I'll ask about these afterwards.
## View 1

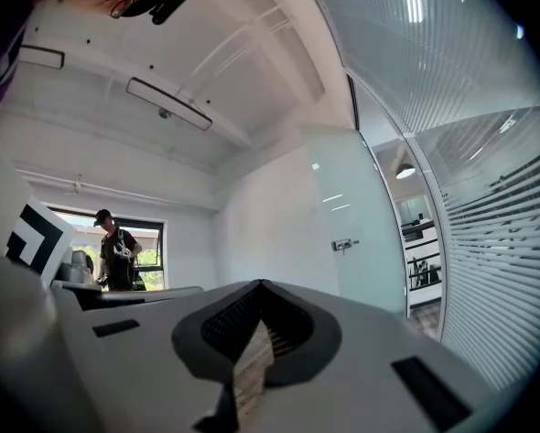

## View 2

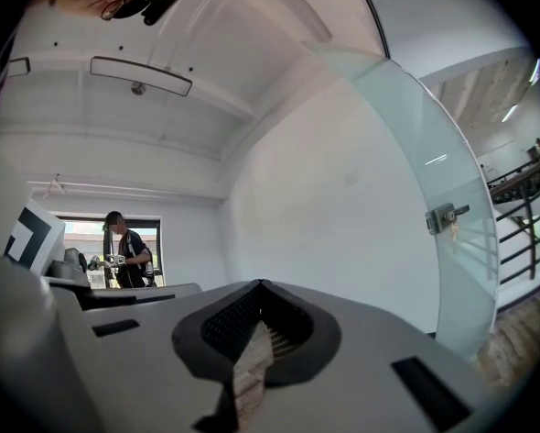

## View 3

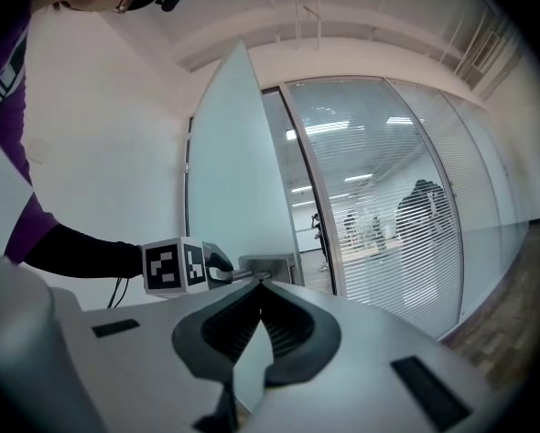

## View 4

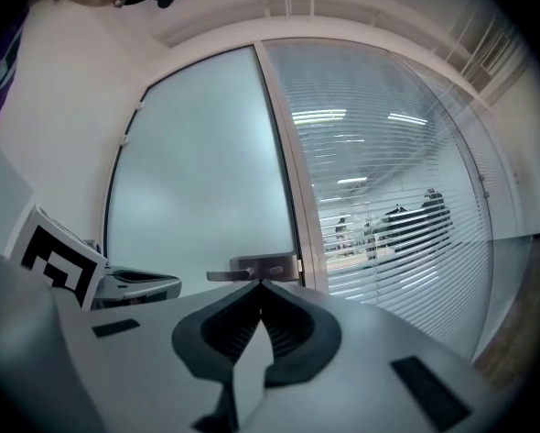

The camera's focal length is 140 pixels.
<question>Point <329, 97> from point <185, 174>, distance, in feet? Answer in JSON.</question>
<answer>{"result_ft": 2}</answer>
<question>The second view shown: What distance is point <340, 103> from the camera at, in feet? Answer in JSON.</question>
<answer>{"result_ft": 3}</answer>
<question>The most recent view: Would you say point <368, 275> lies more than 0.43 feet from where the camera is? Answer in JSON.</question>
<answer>{"result": true}</answer>
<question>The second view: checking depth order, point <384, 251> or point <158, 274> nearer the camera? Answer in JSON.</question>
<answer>{"result": "point <384, 251>"}</answer>
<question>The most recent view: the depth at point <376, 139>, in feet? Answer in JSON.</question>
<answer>{"result_ft": 1}</answer>
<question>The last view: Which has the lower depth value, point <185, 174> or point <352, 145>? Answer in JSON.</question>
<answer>{"result": "point <352, 145>"}</answer>
